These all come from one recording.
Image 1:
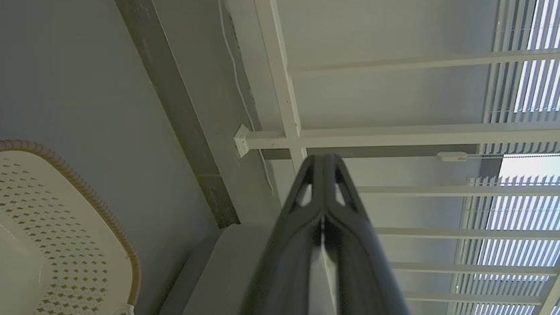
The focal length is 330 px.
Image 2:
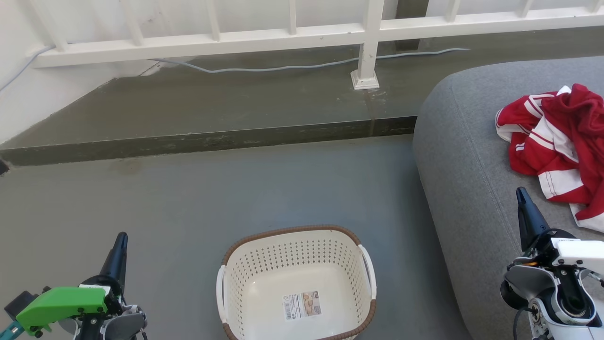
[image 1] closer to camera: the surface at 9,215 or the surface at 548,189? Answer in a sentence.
The surface at 9,215 sits closer.
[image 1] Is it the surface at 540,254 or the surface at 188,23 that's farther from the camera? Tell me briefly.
the surface at 540,254
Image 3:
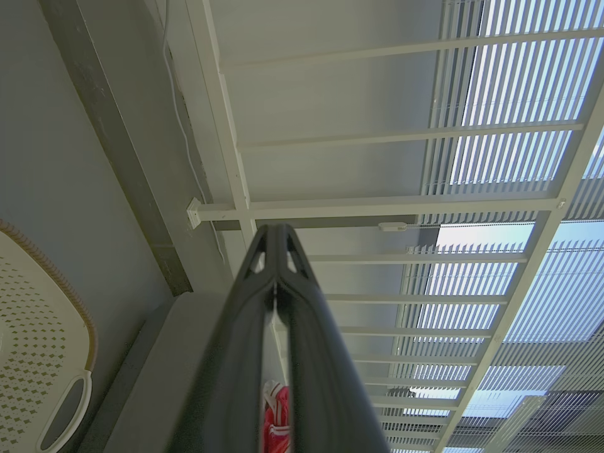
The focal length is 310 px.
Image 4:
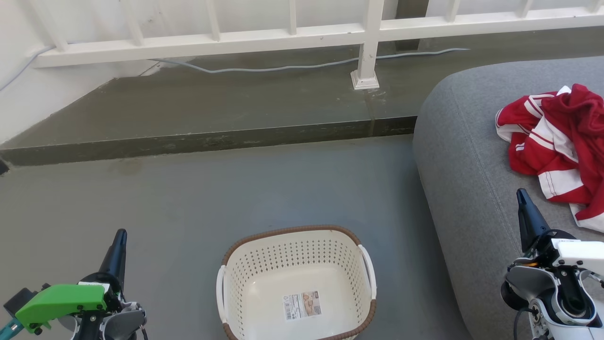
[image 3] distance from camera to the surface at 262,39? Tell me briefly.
Looks like 0.821 m.
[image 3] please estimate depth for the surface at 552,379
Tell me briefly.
Roughly 1.555 m.
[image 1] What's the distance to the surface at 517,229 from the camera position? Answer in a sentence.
It's about 1.002 m away.
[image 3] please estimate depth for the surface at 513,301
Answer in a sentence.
It's roughly 1.042 m from the lens.
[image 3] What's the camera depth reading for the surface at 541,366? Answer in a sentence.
The depth is 1.492 m.
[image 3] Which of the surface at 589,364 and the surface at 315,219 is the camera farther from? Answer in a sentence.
The surface at 589,364 is farther.
